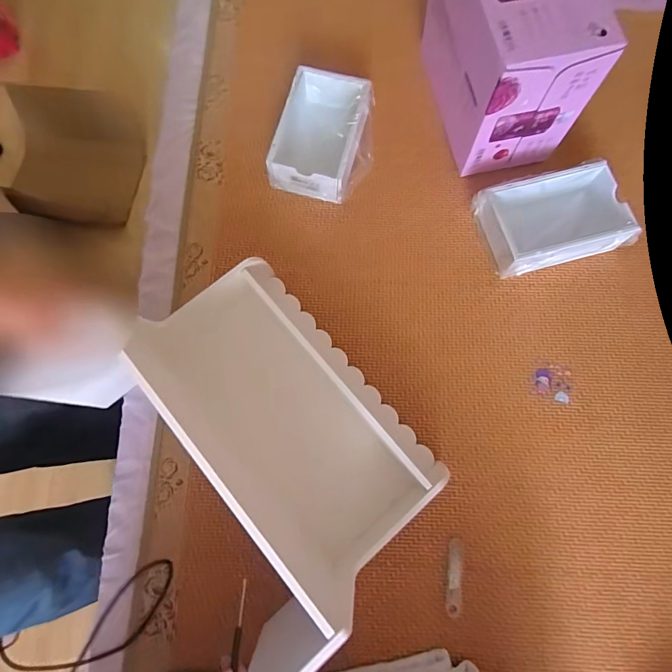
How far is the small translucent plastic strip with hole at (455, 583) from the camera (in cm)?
51.4
